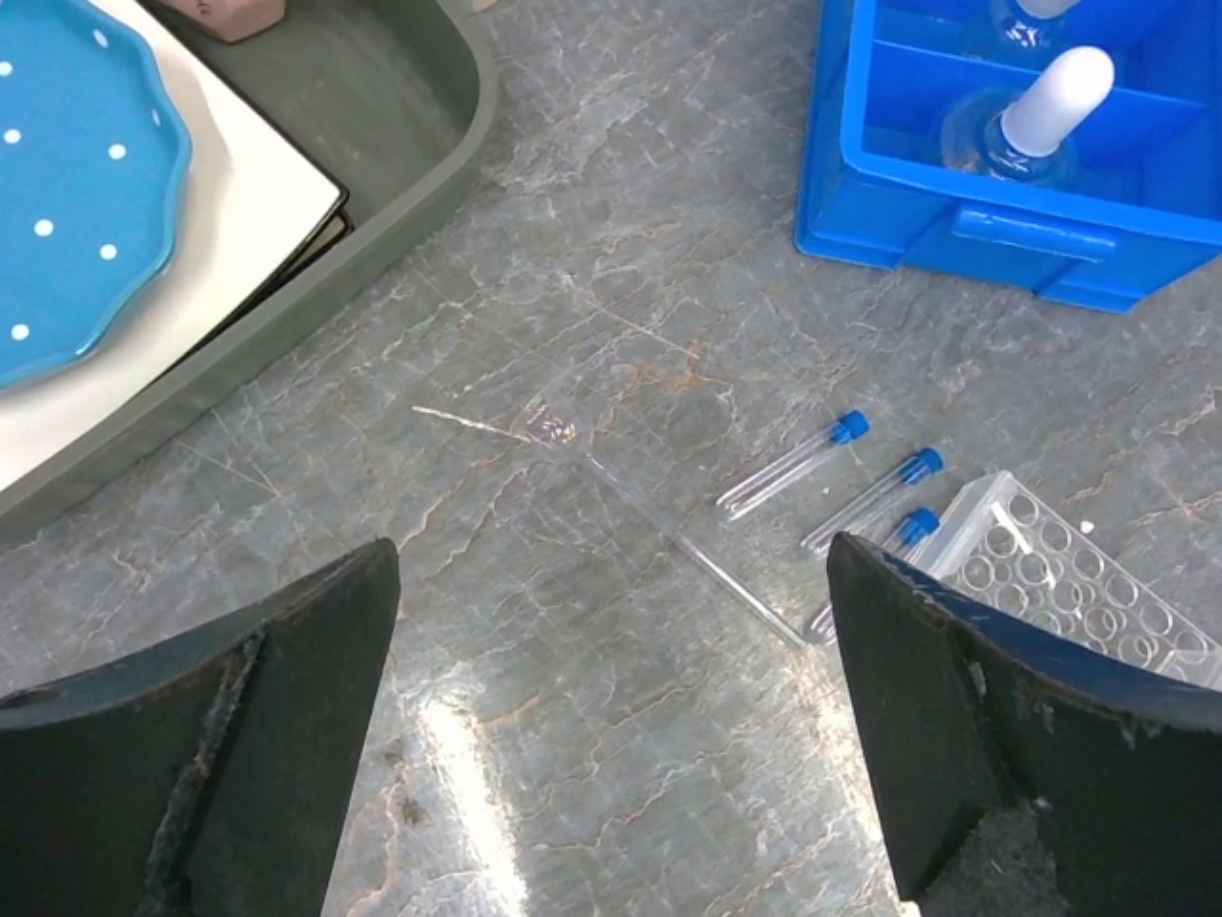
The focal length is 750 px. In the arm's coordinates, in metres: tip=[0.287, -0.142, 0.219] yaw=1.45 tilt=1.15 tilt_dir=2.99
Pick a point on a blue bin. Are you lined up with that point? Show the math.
Blue bin: at (1138, 224)
Spot straight below the gripper: (592, 621)
Offset right in the image: about 0.235 m
Offset up in the image: about 0.164 m
Image right, in the arm's axes = (cos(yaw), sin(yaw)) = (cos(1.45), sin(1.45)) = (0.121, 0.993)
Image up, in the arm's axes = (-sin(yaw), cos(yaw)) = (-0.993, 0.121)
Move = offset right * image right + offset up * image up = 0.235 * (0.121, 0.993) + 0.164 * (-0.993, 0.121) = (-0.134, 0.253) m
Target = tip + move = (0.287, -0.142) + (-0.134, 0.253) = (0.153, 0.111) m
Length of the move = sqrt((-0.134)^2 + 0.253^2) = 0.286 m
Lined up (within 0.02 m)? 0.286 >= 0.02, so no
